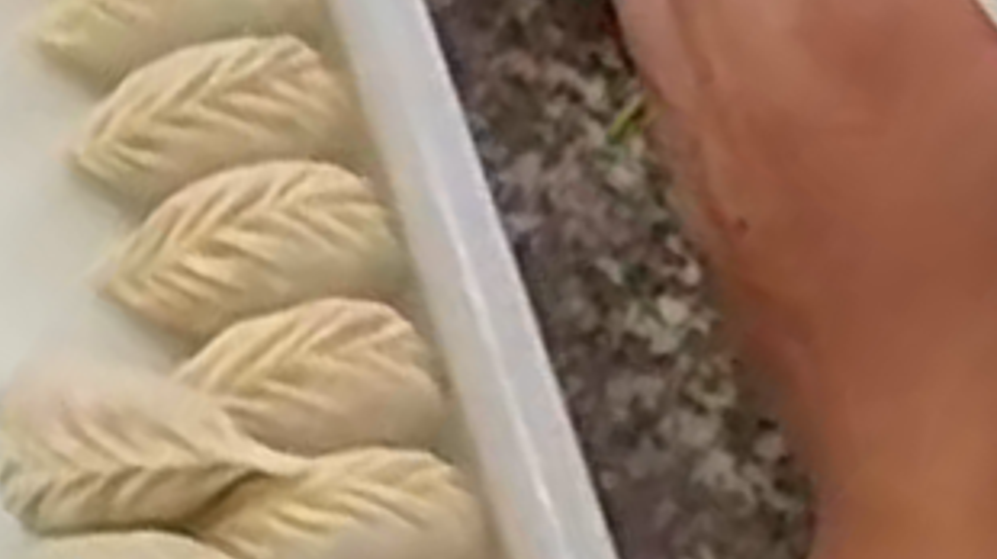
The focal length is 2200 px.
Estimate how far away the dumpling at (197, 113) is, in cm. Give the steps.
Endpoints: (70, 152), (347, 82)
True size: about 5.1 cm
Apparent size = sqrt((347 - 70)^2 + (152 - 82)^2) = 286 px
Depth = focal length * true size / apparent size = 2200 * 5.1 / 286 = 39.2 cm
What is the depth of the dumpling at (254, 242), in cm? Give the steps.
Endpoints: (101, 284), (392, 215)
True size: about 5.2 cm
Apparent size = sqrt((392 - 101)^2 + (284 - 215)^2) = 299 px
Depth = focal length * true size / apparent size = 2200 * 5.2 / 299 = 38.3 cm
